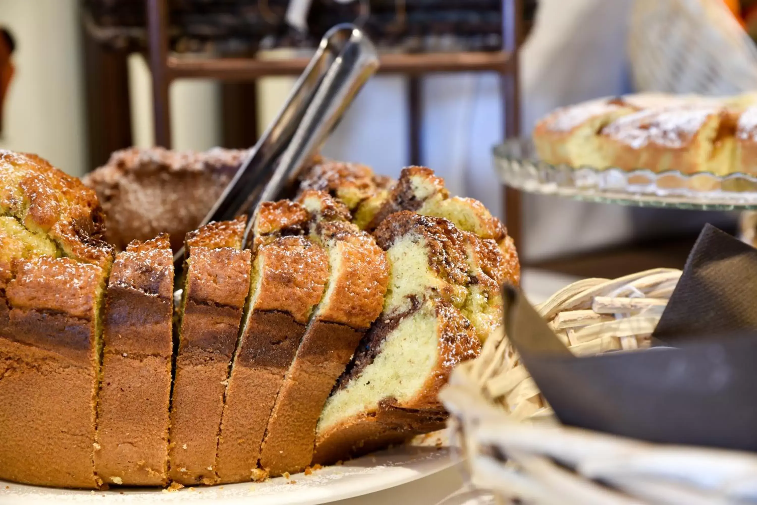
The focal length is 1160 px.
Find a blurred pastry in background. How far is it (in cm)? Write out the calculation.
Pixel: (160, 190)
Edges: (103, 208), (244, 160)
Size in pixels = √((244 − 103)² + (208 − 160)²) = 149 px
Real size ≈ 6.6 cm
Depth = focal length × real size ÷ size in pixels = 1160 × 6.6 ÷ 149 = 51.4 cm
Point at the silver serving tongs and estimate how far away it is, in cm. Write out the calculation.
Pixel: (298, 124)
Edges: (178, 270), (364, 35)
Size in pixels = √((364 − 178)² + (270 − 35)²) = 300 px
Real size ≈ 12.5 cm
Depth = focal length × real size ÷ size in pixels = 1160 × 12.5 ÷ 300 = 48.3 cm
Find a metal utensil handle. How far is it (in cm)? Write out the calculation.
Pixel: (275, 135)
Edges: (180, 267), (346, 28)
Size in pixels = √((346 − 180)² + (267 − 28)²) = 291 px
Real size ≈ 12.3 cm
Depth = focal length × real size ÷ size in pixels = 1160 × 12.3 ÷ 291 = 49.0 cm
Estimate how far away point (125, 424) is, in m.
0.40
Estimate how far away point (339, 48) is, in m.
0.49
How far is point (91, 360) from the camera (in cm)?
39.5
